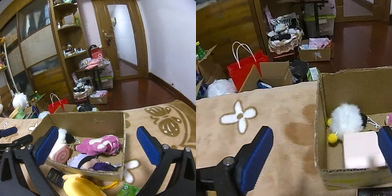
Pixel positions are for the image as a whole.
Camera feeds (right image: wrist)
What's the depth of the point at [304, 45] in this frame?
45.3 in.
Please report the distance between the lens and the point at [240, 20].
44.4 in.
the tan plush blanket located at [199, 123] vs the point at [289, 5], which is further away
The point at [289, 5].
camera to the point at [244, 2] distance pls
40.5 in.
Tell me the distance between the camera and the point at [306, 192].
8.3 in.
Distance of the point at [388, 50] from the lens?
47.5 in.
